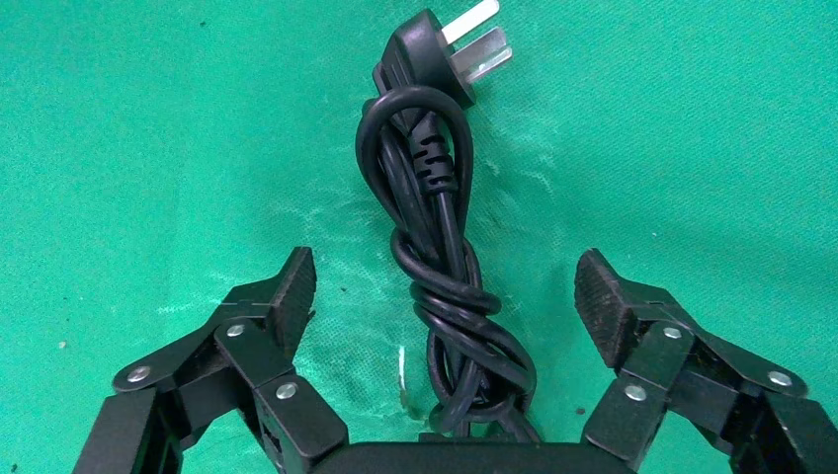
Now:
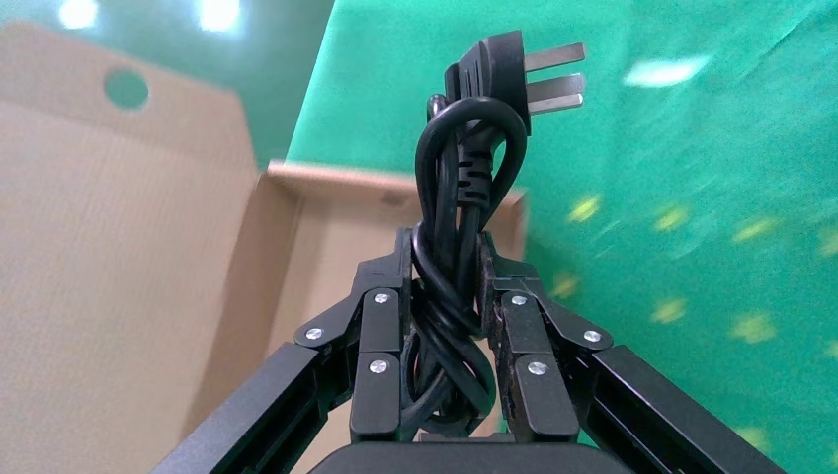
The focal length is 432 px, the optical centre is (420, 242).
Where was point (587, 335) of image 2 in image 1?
on the gripper
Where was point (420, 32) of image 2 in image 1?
out of view
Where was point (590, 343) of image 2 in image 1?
on the gripper
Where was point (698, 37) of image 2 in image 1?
out of view
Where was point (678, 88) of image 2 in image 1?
out of view
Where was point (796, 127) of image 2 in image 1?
out of view
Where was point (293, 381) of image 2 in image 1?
on the gripper
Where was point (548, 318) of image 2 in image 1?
on the gripper
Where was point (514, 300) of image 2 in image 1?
on the gripper
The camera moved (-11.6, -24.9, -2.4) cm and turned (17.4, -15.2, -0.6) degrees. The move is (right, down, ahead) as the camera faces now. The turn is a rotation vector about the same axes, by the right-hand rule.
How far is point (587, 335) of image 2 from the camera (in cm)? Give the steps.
Match in image 1: it moves with the camera, so can't triangulate
Estimated depth ≈ 10.6 cm
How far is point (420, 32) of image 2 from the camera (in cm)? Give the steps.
Match in image 1: out of view, so can't triangulate
Estimated depth ≈ 31.2 cm
